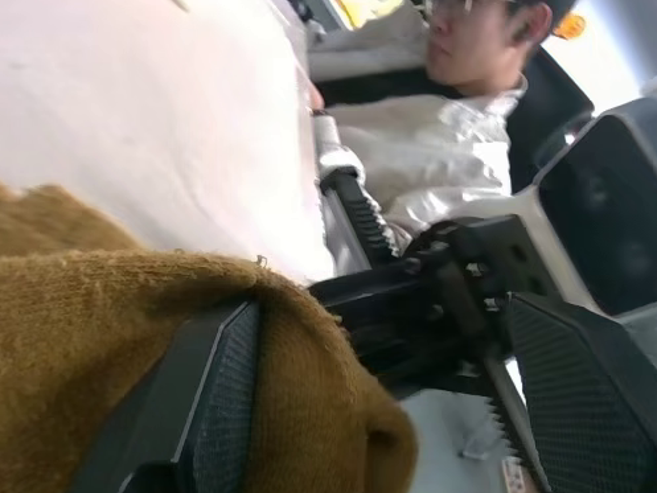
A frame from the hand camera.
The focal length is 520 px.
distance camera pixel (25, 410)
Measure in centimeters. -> 7.5
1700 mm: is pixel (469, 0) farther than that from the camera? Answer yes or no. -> no
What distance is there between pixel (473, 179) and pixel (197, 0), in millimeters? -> 569
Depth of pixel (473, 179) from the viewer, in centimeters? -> 81.0
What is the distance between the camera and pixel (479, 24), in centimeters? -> 80.5
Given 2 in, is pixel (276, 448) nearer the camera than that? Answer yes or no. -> no
